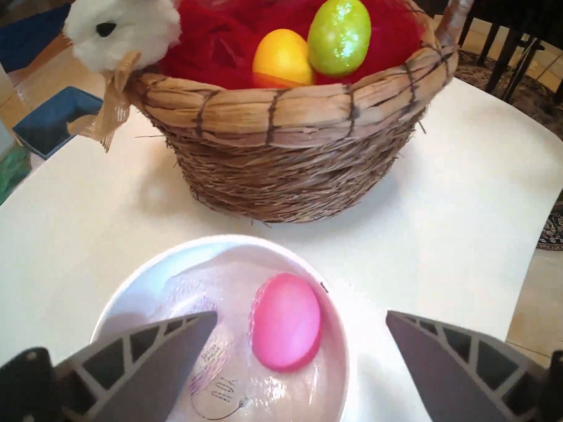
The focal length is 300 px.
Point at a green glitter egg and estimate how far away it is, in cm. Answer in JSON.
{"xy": [337, 34], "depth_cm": 14.9}
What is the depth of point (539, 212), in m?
0.261
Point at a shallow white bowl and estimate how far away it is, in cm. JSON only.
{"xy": [116, 301], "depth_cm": 15.5}
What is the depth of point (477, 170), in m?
0.289
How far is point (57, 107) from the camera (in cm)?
114.7
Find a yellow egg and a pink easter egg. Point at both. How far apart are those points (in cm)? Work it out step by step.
Yellow egg: at (282, 59), depth ≈ 16.5 cm
Pink easter egg: at (286, 328), depth ≈ 15.0 cm
Gap in the image plane ≈ 14.8 cm
Depth gap = 16.5 - 15.0 = 1.5 cm
Total distance = √(gap in the image plane² + depth gap²) = √(14.8² + 1.5²) = 14.9 cm
